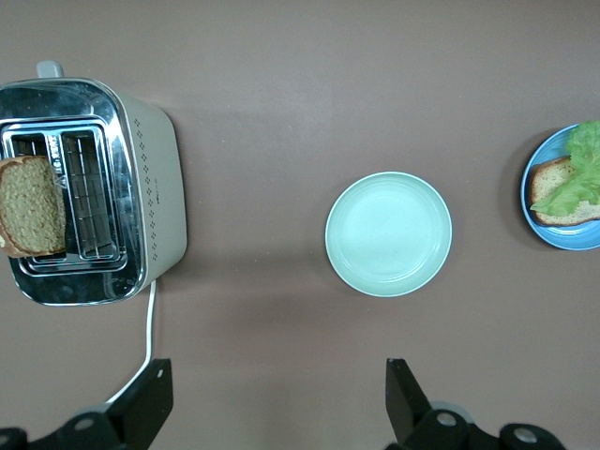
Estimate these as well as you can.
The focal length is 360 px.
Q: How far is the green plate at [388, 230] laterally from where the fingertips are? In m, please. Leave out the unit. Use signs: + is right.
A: +0.146
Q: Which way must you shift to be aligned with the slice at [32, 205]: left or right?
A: left
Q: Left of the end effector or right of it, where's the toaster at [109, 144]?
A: left
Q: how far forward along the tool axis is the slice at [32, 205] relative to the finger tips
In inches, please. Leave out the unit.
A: 8.8
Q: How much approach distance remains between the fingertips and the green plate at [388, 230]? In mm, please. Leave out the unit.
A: 421
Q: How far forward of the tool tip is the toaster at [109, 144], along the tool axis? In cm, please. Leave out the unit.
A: 23.1
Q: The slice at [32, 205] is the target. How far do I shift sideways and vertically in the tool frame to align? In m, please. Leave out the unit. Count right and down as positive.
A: [-0.277, -0.068]
